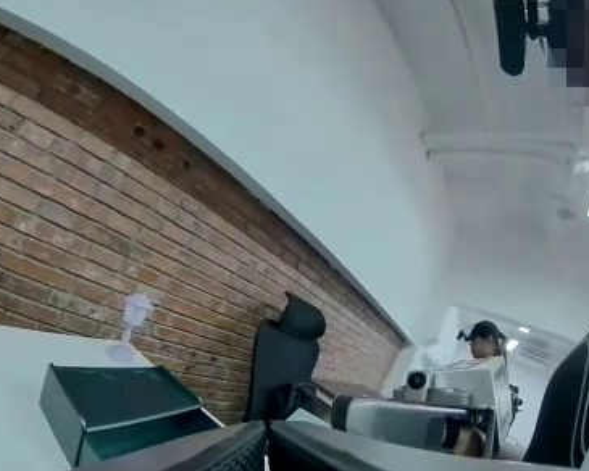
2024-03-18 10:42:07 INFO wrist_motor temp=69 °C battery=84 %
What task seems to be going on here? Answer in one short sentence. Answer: A gripper seems to be working near a box on a table, but the exact task isn't clear.
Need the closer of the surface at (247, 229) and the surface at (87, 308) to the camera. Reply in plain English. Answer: Of the surface at (247, 229) and the surface at (87, 308), the one in front from the camera's view is the surface at (87, 308).
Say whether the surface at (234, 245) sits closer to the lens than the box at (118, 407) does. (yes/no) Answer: No
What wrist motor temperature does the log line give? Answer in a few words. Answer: 69 °C
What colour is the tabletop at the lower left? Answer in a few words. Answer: White
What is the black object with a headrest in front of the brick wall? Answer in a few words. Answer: An office chair
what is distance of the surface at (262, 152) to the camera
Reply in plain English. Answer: The surface at (262, 152) is at a depth of 33.8 inches.
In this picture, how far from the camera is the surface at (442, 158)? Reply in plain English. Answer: From the look of it, the surface at (442, 158) is 78.1 inches from the camera.
